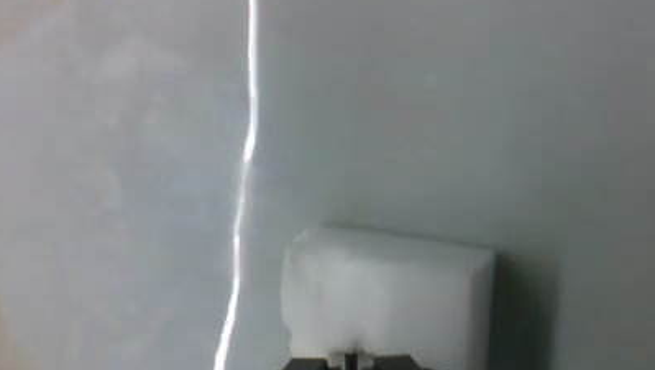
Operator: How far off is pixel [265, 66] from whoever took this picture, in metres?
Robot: 0.273
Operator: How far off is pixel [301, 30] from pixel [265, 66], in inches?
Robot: 0.8
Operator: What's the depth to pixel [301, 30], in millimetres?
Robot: 265
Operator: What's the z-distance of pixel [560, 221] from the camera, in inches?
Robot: 9.4
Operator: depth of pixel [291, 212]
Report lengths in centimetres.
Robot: 27.8
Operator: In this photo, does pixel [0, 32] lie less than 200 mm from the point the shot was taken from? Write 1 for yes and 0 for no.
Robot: 0
